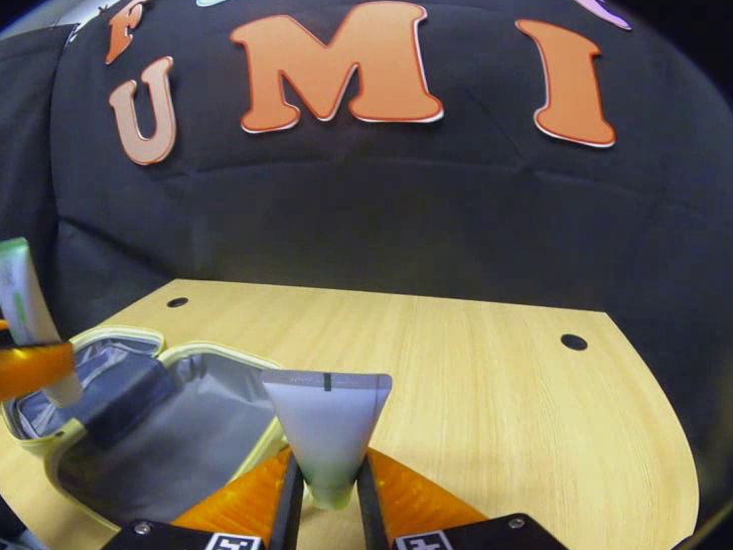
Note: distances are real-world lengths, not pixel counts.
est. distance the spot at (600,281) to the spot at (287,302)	0.629 metres.
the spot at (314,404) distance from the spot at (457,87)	0.539 metres.
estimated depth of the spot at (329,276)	0.658 metres.
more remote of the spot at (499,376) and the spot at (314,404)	The spot at (499,376).
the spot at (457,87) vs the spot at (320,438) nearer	The spot at (320,438).
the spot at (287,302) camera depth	0.635 metres.
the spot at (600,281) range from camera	0.504 metres.
